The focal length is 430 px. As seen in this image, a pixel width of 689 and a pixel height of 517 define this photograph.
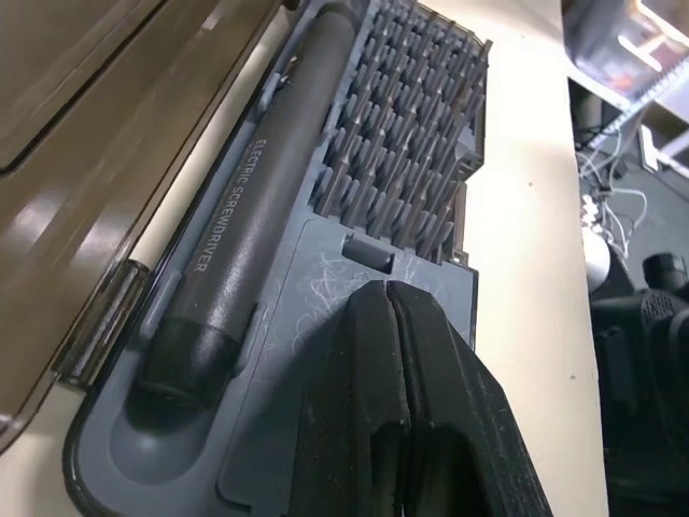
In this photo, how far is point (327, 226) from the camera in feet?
0.37

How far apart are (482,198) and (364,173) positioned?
0.08 meters

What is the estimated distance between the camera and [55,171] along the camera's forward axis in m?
0.10

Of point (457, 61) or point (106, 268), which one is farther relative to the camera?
point (457, 61)

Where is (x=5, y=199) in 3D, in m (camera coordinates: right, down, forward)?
(-0.077, -0.014, 0.095)

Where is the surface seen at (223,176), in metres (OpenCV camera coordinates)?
(-0.032, -0.022, 0.111)

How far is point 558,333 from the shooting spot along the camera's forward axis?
6.18 inches

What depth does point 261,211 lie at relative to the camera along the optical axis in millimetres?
98

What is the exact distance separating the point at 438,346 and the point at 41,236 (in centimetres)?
9.1

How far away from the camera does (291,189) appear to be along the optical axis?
0.11 meters

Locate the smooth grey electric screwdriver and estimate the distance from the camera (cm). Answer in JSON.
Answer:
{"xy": [254, 217], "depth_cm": 9.7}

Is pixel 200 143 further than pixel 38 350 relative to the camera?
Yes

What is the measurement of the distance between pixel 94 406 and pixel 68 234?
45 mm

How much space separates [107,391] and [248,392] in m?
0.03

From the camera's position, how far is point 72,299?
9.5 centimetres

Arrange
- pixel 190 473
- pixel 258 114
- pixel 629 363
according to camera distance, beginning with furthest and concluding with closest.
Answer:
1. pixel 629 363
2. pixel 258 114
3. pixel 190 473

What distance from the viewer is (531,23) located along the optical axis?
27.2 centimetres

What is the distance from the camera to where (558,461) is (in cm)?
13.1
